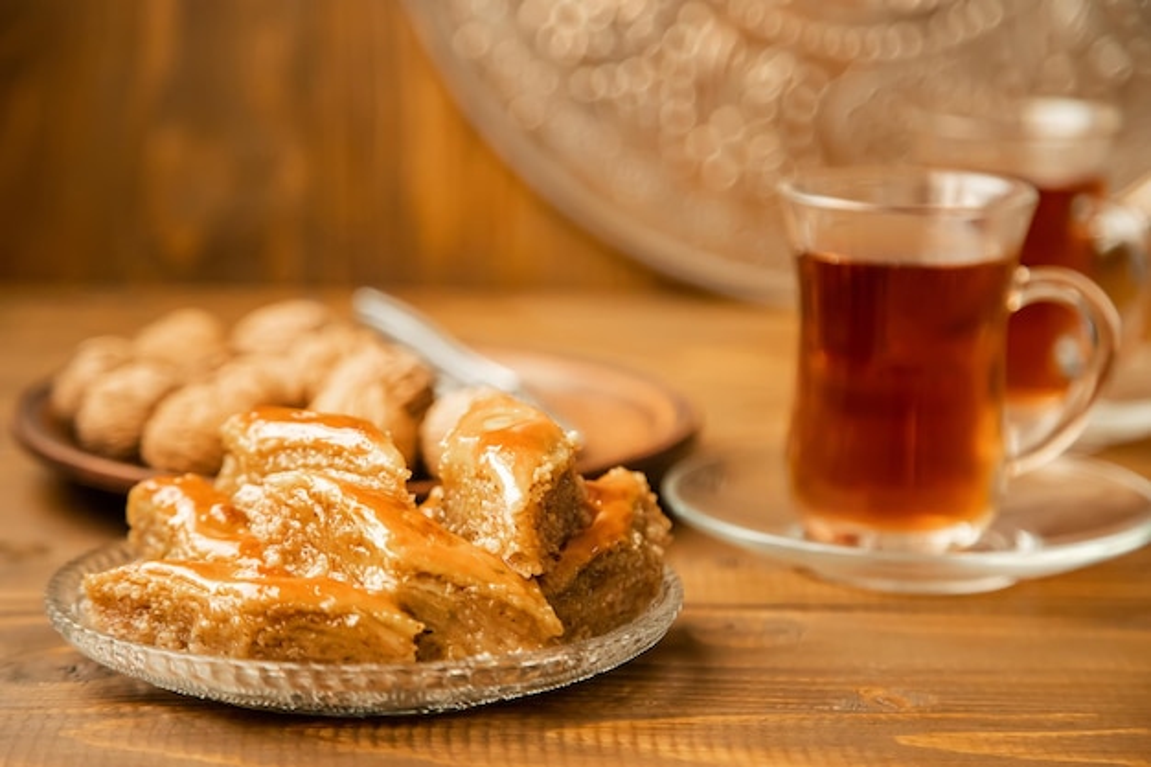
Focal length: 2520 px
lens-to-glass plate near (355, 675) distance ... 50.3 cm
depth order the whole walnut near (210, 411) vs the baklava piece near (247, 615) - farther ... The whole walnut
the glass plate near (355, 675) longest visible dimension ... 12.0 cm
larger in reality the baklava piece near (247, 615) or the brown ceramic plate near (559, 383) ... The brown ceramic plate
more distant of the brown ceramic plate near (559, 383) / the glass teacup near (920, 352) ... The brown ceramic plate
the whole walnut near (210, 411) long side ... 4.5 cm
